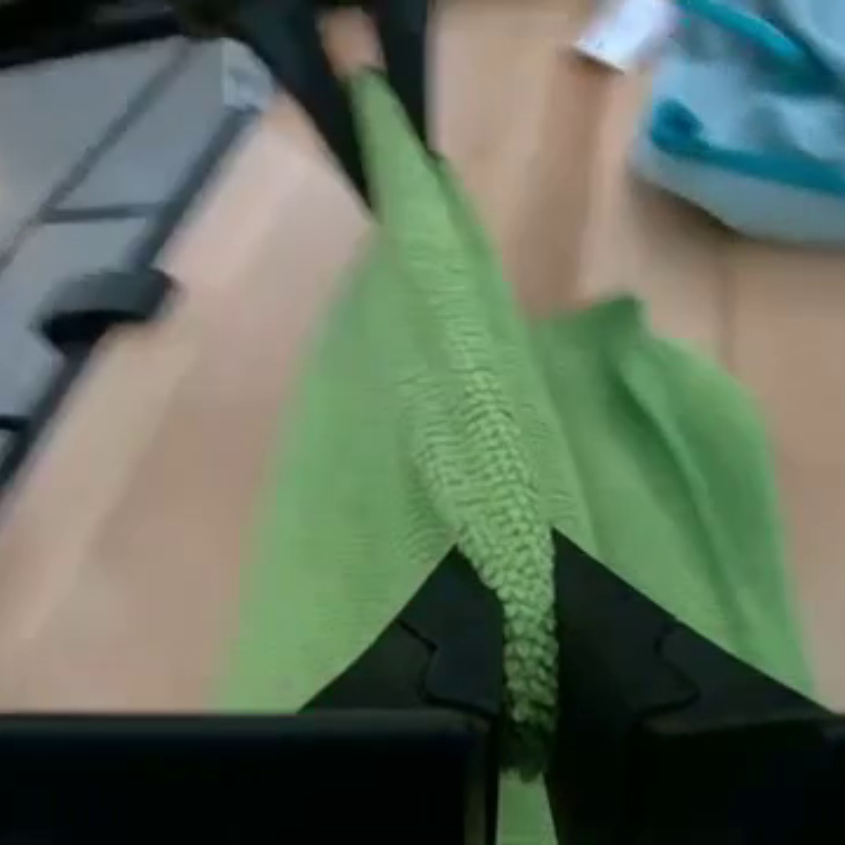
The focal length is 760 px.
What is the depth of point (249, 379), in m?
0.264
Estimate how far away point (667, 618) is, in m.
0.075
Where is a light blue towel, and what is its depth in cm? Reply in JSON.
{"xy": [806, 132], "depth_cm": 23.5}
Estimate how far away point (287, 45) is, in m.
0.168
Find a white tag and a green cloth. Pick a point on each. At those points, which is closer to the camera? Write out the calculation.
White tag: pixel (627, 36), depth ~ 33.6 cm
Green cloth: pixel (487, 430), depth ~ 10.2 cm
Comparison: 10.2 < 33.6
Answer: green cloth
